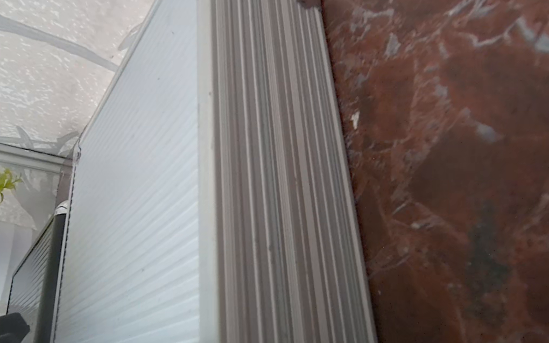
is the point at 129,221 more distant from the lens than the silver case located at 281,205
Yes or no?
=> Yes.
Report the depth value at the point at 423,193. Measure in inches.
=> Around 4.7 in.
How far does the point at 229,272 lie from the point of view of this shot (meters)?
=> Around 0.091 m.
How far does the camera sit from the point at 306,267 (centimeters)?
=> Around 10.8 cm.
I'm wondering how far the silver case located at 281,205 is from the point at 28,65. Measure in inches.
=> Around 23.7 in.
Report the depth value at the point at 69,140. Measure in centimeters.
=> Around 77.1 cm.
